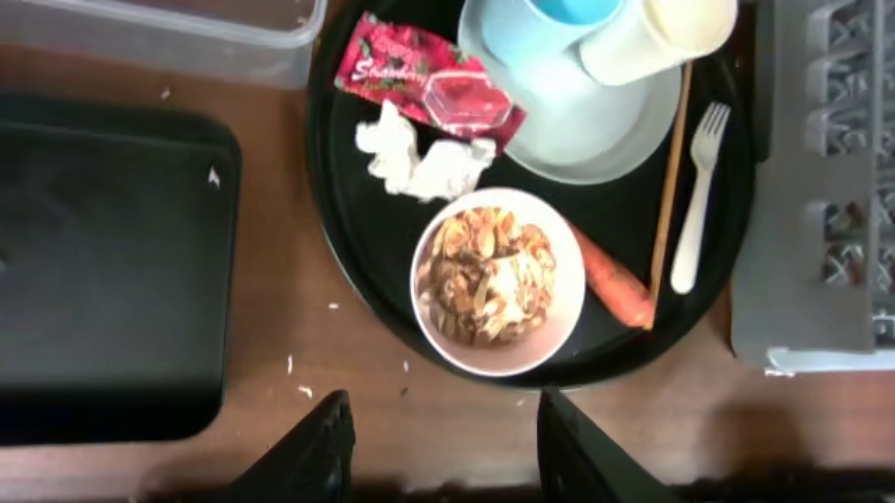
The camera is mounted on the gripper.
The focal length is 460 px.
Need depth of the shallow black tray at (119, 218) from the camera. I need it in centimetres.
Close to 27.9 centimetres.

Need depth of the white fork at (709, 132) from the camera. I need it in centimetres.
Close to 38.5 centimetres.

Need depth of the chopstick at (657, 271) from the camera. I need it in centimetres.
Close to 37.2 centimetres.

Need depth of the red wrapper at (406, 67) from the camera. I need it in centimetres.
Close to 31.0 centimetres.

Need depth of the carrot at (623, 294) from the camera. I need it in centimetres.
Close to 33.8 centimetres.

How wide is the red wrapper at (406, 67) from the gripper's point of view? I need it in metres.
It's about 0.055 metres across.

